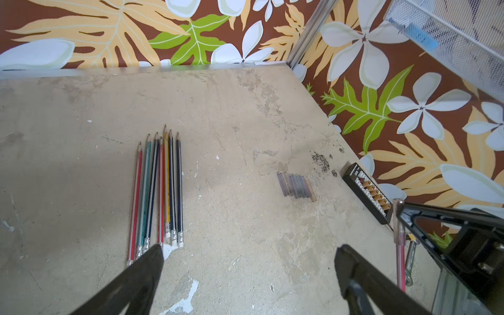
the red pencil located at (140, 153) depth from viewpoint = 28.9 centimetres
the red pencil located at (140, 153) left-right relation to gripper = left
